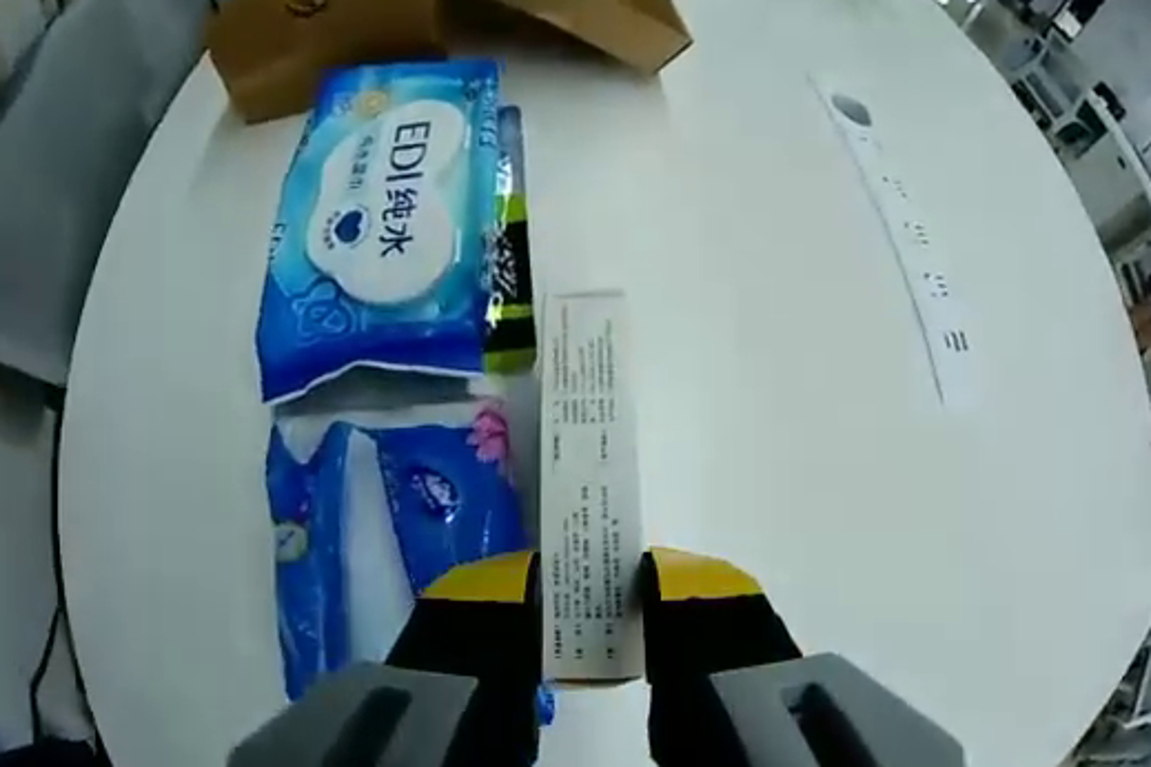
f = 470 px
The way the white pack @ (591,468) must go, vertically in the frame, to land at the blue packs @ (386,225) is up.
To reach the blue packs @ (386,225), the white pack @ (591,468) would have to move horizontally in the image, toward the left.
